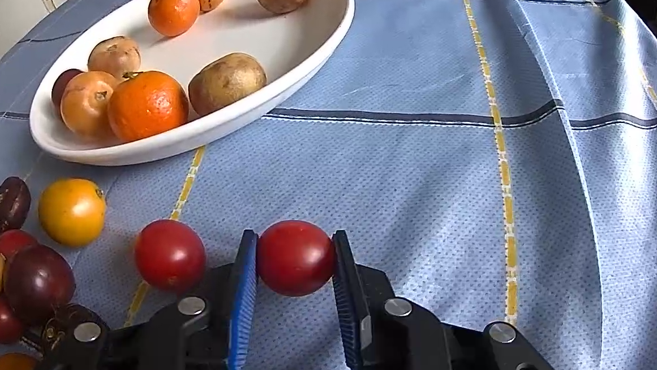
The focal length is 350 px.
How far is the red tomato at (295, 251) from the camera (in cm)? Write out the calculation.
Real span ≈ 2.6 cm
Endpoints: (295, 220), (295, 296)
Apparent span = 296 - 220 = 76 px
Distance = focal length * real span / apparent span = 350 * 2.6 / 76 = 12.0 cm
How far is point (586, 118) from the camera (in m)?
0.15
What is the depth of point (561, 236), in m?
0.11
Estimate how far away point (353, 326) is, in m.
0.07
